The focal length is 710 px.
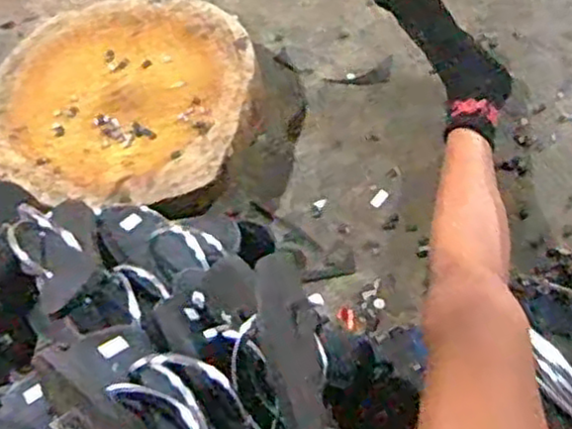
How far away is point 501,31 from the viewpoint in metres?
0.938

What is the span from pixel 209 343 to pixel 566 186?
48.9 centimetres

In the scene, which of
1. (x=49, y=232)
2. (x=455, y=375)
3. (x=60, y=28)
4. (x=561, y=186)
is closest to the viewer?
(x=455, y=375)

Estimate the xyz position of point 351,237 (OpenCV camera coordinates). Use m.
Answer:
(0.084, 0.029, 0.898)

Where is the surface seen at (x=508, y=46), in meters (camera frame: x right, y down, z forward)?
(0.300, -0.228, 0.923)

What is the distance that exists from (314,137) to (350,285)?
0.215m

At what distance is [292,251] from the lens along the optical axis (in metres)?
0.889

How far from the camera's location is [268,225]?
35.41 inches

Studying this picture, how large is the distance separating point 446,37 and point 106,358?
0.585 meters

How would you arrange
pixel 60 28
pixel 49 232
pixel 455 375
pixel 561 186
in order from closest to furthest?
1. pixel 455 375
2. pixel 49 232
3. pixel 561 186
4. pixel 60 28

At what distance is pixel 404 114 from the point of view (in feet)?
3.104

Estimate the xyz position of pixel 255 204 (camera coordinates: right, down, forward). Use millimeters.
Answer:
(-36, -13, 905)

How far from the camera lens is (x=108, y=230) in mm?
822

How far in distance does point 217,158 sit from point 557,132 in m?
0.435

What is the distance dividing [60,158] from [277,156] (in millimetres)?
274

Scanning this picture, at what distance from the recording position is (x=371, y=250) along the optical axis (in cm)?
88.9

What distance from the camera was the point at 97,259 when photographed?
0.739 meters

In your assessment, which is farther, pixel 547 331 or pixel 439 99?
pixel 439 99

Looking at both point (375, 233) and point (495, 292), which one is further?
point (375, 233)

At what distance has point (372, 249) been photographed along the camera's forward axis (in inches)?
34.98

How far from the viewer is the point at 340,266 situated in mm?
883

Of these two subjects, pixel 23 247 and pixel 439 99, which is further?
pixel 439 99

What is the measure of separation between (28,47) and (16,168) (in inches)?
8.05
